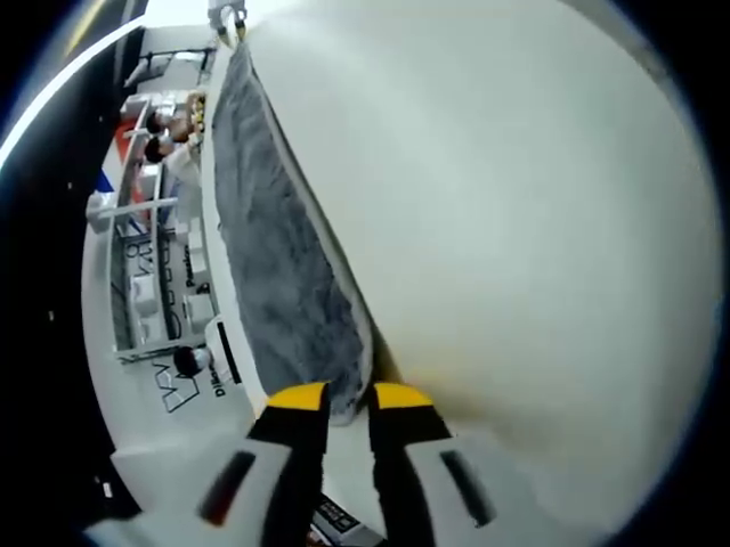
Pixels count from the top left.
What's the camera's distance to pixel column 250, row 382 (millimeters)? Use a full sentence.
Relative to the camera, pixel column 250, row 382 sits at a depth of 728 millimeters.

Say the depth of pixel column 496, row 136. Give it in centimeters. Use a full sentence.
Looking through the camera, pixel column 496, row 136 is about 6.8 centimeters away.

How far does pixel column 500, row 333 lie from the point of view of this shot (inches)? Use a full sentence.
In camera coordinates, pixel column 500, row 333 has a depth of 3.3 inches.

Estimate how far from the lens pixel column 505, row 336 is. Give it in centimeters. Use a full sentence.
The depth of pixel column 505, row 336 is 8.1 centimeters.

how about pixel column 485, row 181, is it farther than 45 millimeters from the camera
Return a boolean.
True

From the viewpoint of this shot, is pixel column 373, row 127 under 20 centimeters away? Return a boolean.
True

